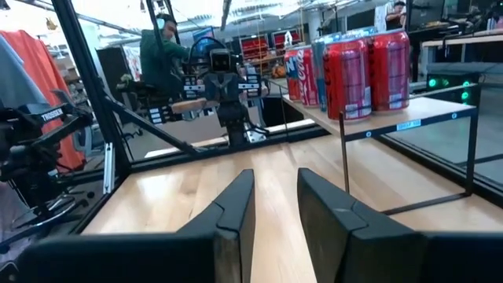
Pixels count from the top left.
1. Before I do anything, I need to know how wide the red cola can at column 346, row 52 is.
I'd put it at 2.4 in.
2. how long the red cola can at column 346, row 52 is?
That's around 4.5 in.
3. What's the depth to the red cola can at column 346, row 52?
Its depth is about 14.0 in.
